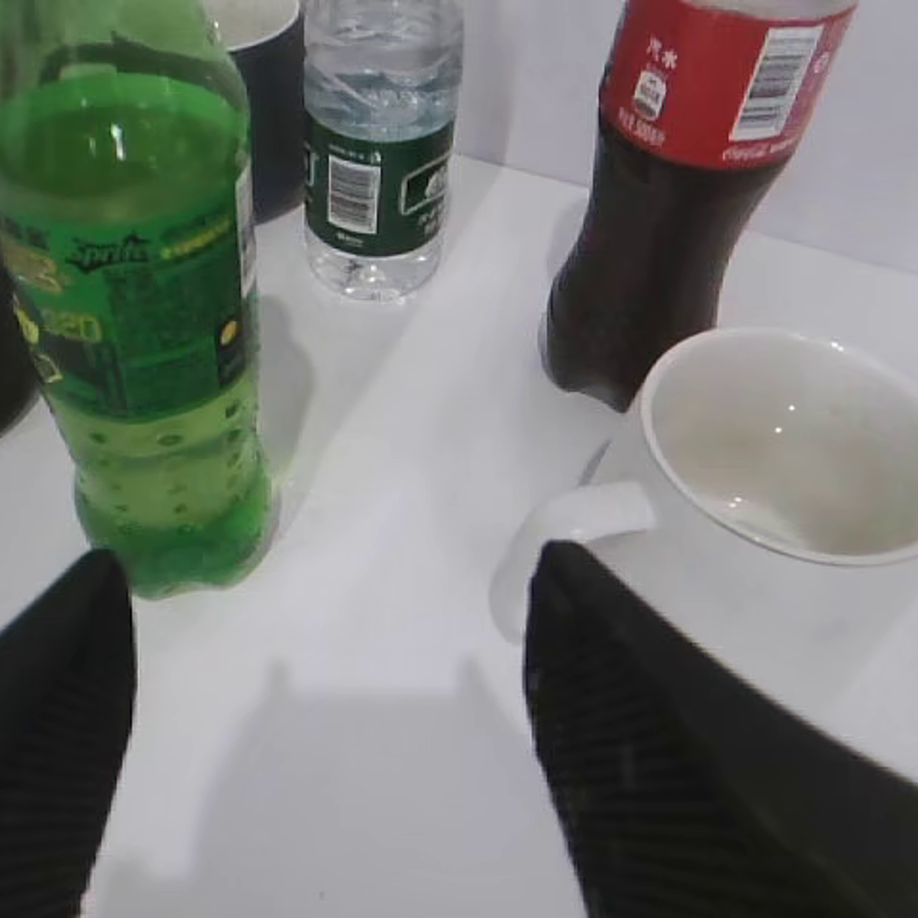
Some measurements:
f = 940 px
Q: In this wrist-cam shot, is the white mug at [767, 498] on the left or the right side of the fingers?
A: Right.
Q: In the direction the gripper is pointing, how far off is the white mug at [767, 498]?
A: 14.3 centimeters.
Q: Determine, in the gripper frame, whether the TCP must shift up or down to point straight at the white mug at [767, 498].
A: Down.
